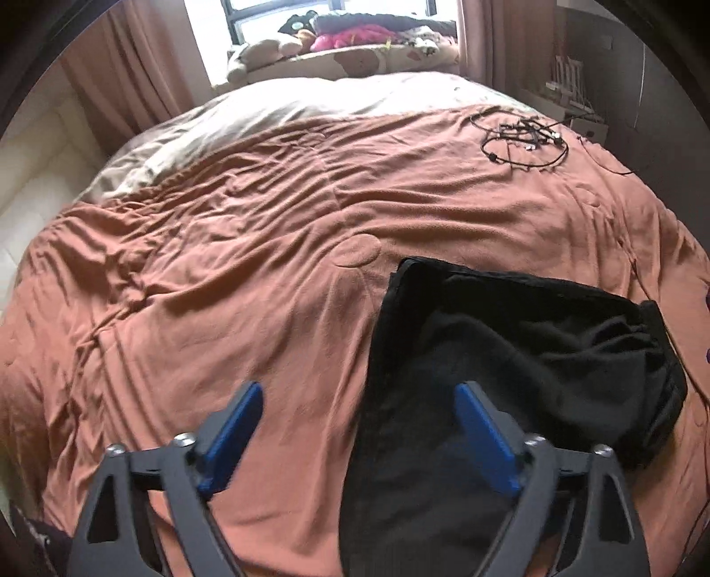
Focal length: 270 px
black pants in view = YES
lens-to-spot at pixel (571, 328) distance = 8 in
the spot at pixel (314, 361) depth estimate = 9 in
